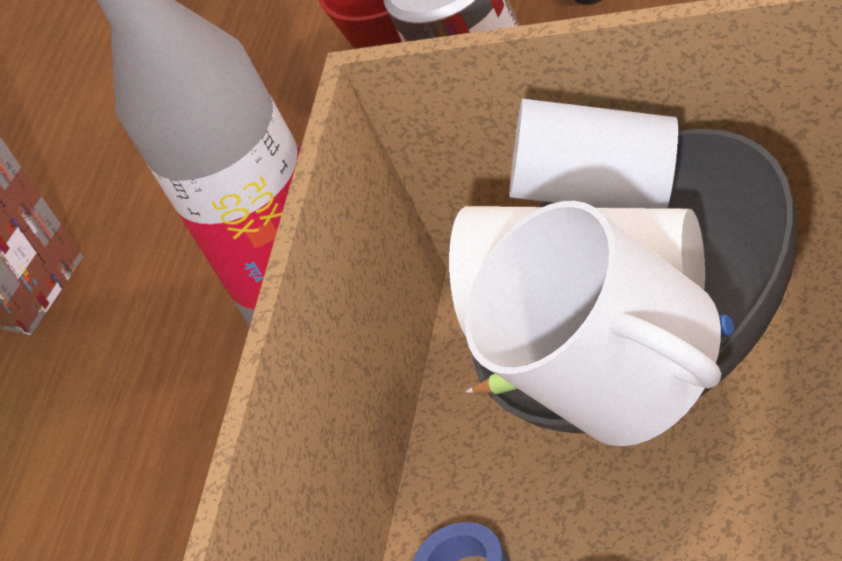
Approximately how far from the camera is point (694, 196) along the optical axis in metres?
1.103

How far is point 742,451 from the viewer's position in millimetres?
1090

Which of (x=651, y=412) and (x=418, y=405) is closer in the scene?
(x=651, y=412)

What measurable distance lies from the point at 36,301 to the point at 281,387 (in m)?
0.354

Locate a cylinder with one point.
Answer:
(593, 156)

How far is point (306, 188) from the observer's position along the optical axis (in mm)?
1077

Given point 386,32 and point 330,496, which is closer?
point 330,496

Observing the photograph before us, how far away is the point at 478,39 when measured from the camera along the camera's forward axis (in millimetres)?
1106

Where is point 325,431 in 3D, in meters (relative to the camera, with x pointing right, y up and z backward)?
(-0.047, -0.075, -1.072)

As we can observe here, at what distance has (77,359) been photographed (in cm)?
130.9

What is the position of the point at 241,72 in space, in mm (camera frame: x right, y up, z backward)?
(-93, 109, -1127)

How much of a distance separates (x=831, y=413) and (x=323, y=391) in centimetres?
25.6

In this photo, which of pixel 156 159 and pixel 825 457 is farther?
pixel 156 159

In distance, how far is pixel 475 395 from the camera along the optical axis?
3.858 feet

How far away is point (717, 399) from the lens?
111.7 centimetres

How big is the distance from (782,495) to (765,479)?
14 mm

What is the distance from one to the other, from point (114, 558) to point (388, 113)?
289 millimetres

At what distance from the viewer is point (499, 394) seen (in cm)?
105.6
